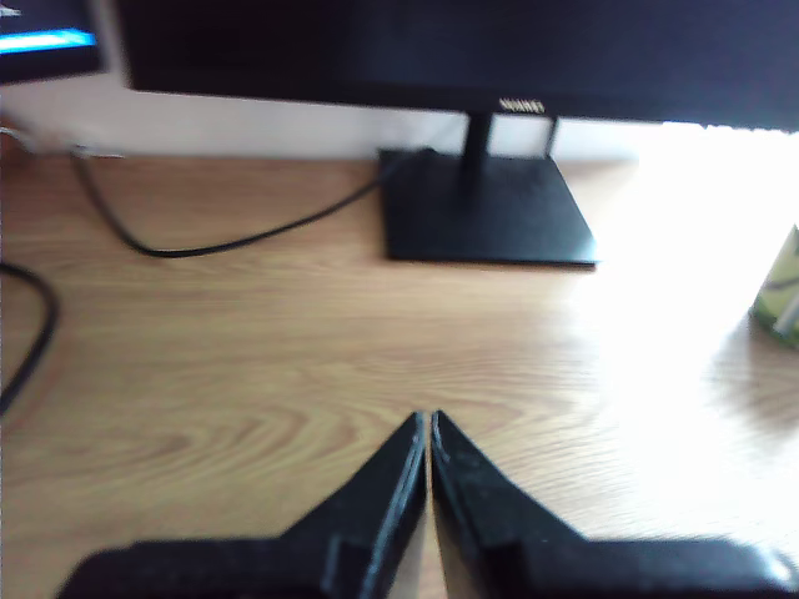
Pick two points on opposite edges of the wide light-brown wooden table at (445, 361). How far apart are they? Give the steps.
Real size: about 49.4 cm
Endpoints: (34, 374), (785, 352)
Apparent size = sqrt((785 - 34)^2 + (374 - 352)^2) = 751 px
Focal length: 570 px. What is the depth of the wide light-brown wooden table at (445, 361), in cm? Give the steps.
Distance = focal length * real size / apparent size = 570 * 49.4 / 751 = 37.5 cm
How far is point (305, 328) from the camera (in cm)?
38.2
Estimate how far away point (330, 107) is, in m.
0.53
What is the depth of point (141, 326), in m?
0.37
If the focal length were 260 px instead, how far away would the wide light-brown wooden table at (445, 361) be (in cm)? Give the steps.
Distance = focal length * real size / apparent size = 260 * 49.4 / 751 = 17.1 cm
